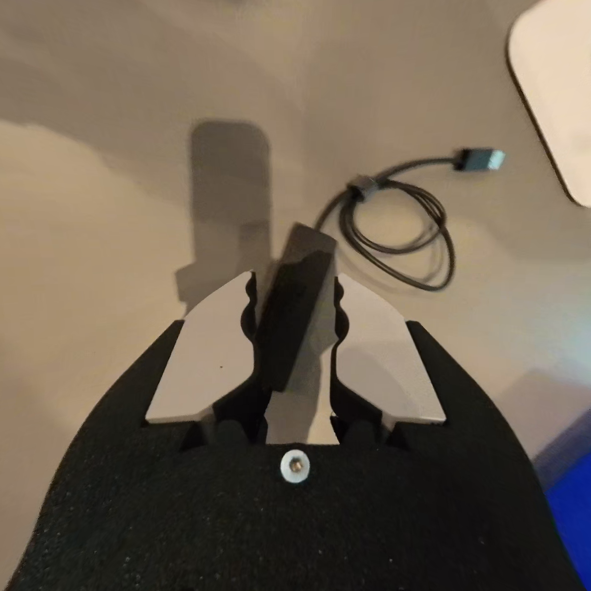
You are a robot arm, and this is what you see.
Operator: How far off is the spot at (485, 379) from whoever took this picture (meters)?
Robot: 0.212 m
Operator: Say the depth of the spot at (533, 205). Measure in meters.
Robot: 0.211 m
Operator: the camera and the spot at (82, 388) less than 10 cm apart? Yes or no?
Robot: No
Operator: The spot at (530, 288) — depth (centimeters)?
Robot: 21.6 cm
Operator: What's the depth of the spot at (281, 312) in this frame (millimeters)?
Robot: 161 mm
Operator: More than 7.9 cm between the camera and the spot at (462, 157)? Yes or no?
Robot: Yes
